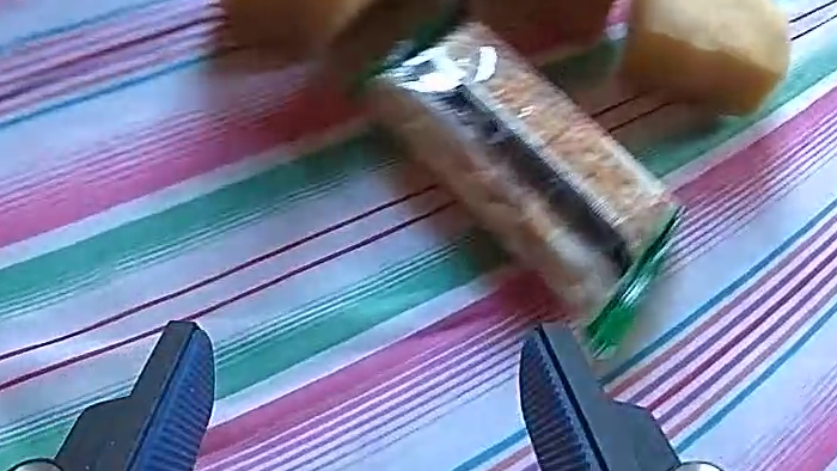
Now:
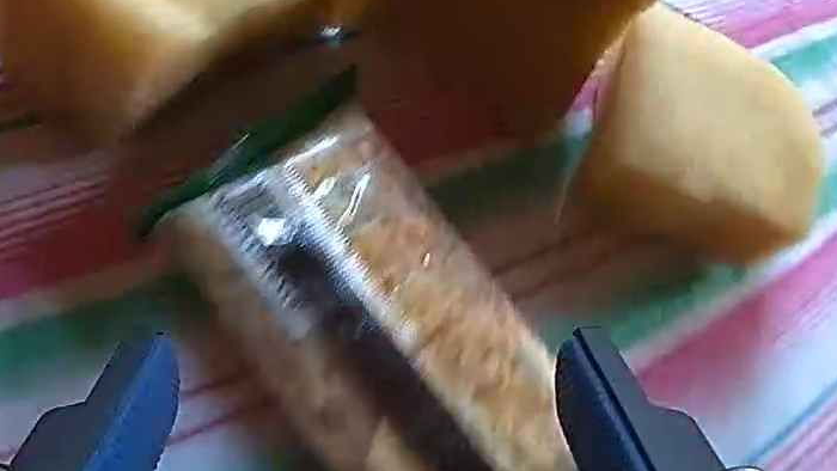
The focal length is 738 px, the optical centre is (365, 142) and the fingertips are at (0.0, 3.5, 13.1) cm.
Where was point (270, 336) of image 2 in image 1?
[450, 145]
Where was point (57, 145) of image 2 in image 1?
[267, 61]
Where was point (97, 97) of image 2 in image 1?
[310, 17]
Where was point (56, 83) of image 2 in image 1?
[277, 12]
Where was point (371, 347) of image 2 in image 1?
[514, 145]
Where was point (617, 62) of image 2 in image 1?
out of view
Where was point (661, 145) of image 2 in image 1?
[675, 17]
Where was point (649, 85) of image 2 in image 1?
out of view
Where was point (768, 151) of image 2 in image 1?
[750, 23]
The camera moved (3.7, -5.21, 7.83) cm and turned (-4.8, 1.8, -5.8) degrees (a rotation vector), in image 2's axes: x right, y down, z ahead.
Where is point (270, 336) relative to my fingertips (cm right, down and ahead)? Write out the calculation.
Same point in image 1: (450, 145)
Lens distortion: small
With the camera's turn undone = (450, 145) rotated by (4.8, -1.8, 5.8) degrees = (429, 91)
Parallax in y = 91 - 336 = -245 px
Pixels from centre = 91 - 142 = -51 px
Depth = (focal length * move down - pixels from centre * move ahead) / parallax = (738 * (-5.21) - (-51) * 7.83) / (-245) = (-3844.98 - (-399.33)) / (-245) = -3445.65 / (-245) = 14.1 cm
Right of the camera = (x - centre x) * depth / focal length = (270 - 365) * 14.1 / 738 = -1.8 cm
Down from the camera = (y - centre y) * depth / focal length = (336 - 142) * 14.1 / 738 = 3.7 cm
Offset = (right, down, depth) - fingertips = (-1.8, 3.7, 14.1) - (0.0, 3.5, 13.1) = (-1.8, 0.2, 1.0) cm
Would closing now pinch that exact spot? maybe
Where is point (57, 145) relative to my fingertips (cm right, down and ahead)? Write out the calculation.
Same point in image 1: (267, 61)
Lens distortion: too large to triangulate
Depth by eye: about 16.0 cm
Right of the camera: about -7.1 cm
Down from the camera: about 0.1 cm
Offset = (right, down, depth) - fingertips = (-7.1, 0.1, 16.0) - (0.0, 3.5, 13.1) = (-7.1, -3.4, 2.9) cm
Would closing now pinch that exact spot? no
